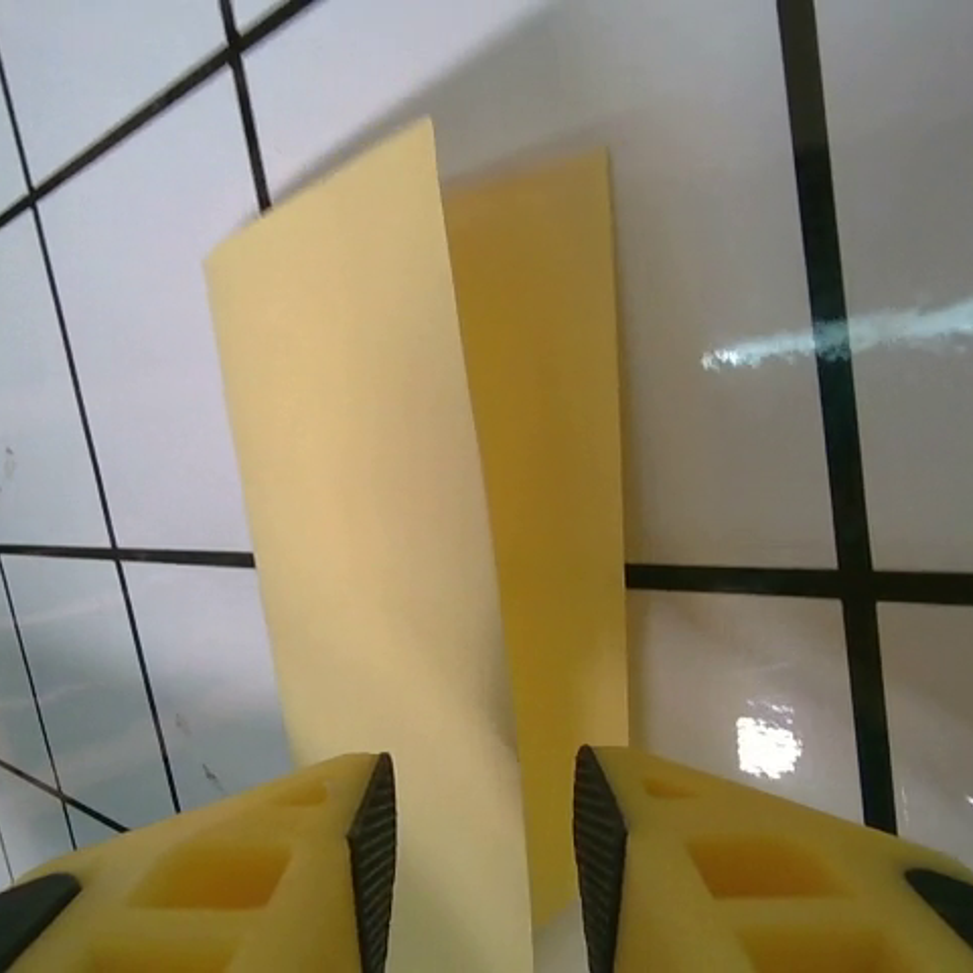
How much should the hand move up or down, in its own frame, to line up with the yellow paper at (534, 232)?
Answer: up by 5.5 cm
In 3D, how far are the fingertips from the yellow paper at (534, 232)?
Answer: 7.6 cm
